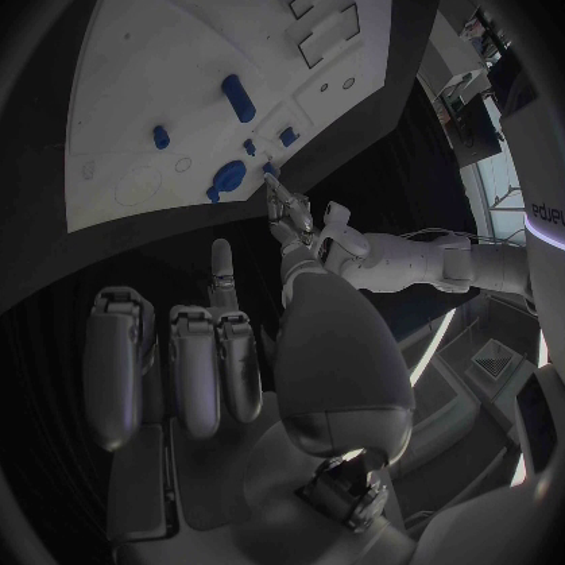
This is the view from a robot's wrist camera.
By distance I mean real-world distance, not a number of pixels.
pixel x=128, y=239–pixel x=216, y=190 distance: 0.173 metres
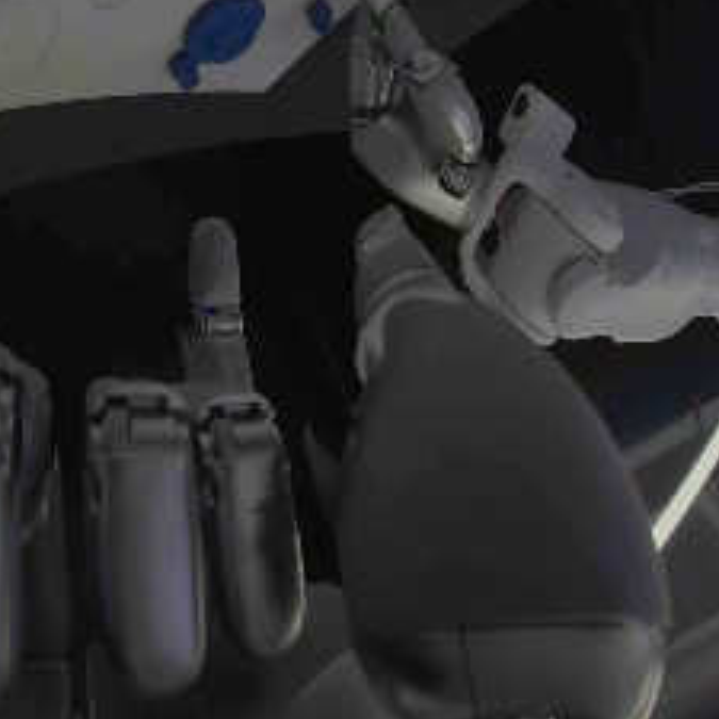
pixel x=33, y=39–pixel x=27, y=65 distance: 0.018 metres
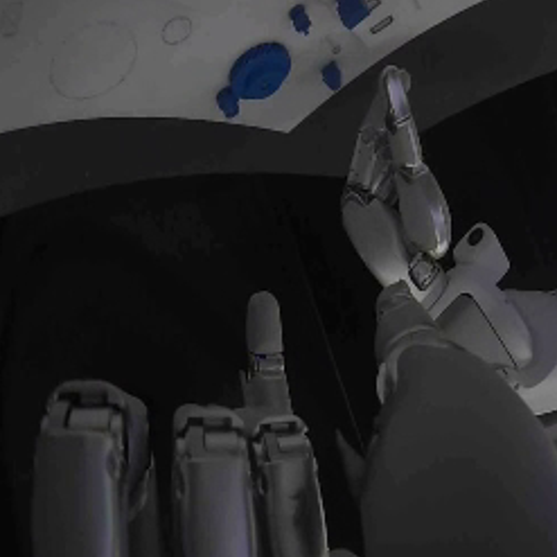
pixel x=452, y=73–pixel x=346, y=62 distance: 0.236 metres
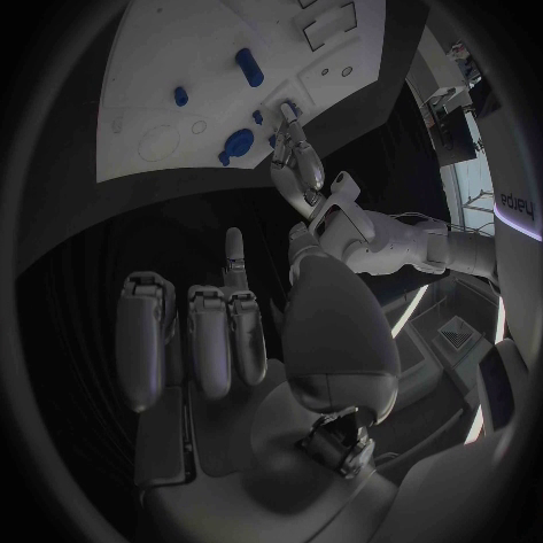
pixel x=255, y=171–pixel x=339, y=118 distance: 0.291 metres
